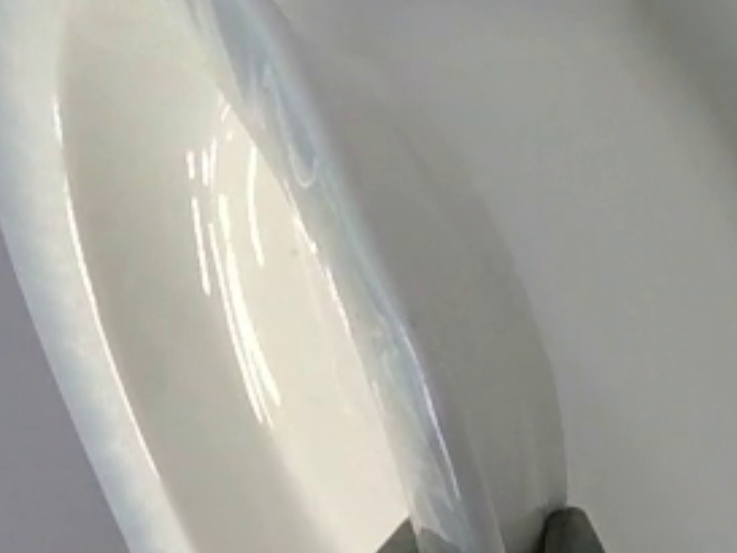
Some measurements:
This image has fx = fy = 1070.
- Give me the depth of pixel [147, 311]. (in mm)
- 223 millimeters.
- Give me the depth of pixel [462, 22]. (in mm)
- 355 millimeters.
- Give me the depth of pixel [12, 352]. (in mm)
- 546 millimeters.
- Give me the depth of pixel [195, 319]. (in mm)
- 225 millimeters.
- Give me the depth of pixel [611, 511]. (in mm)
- 257 millimeters.
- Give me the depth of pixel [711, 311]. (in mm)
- 303 millimeters.
